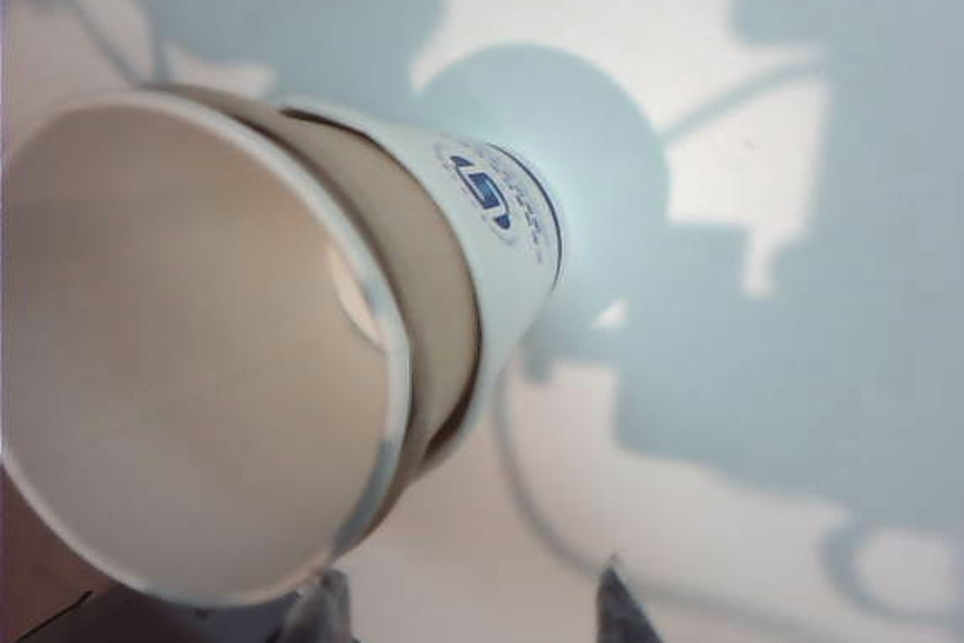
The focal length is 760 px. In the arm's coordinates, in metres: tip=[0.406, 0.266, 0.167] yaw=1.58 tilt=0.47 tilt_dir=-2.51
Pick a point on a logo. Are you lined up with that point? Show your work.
Logo: pixel (476, 179)
Spot straight below the gripper: (644, 346)
Gap right in the picture ≈ -0.022 m
Gap up in the picture ≈ 0.046 m
Picture right, in the arm's axes = (cos(yaw), sin(yaw)) = (cos(1.58), sin(1.58)) = (-0.009, 1.000)
Picture up, in the arm's axes = (-sin(yaw), cos(yaw)) = (-1.000, -0.009)
Move = gap right × picture right + gap up × picture up = -0.022 × (-0.009, 1.000) + 0.046 × (-1.000, -0.009) = (-0.046, -0.022) m
Goal = tip + move = (0.406, 0.266) + (-0.046, -0.022) = (0.360, 0.244) m
Length of the move = √((-0.046)² + (-0.022)²) = 0.051 m
Lined up (within 0.02 m)? 0.051 ≥ 0.02, so no
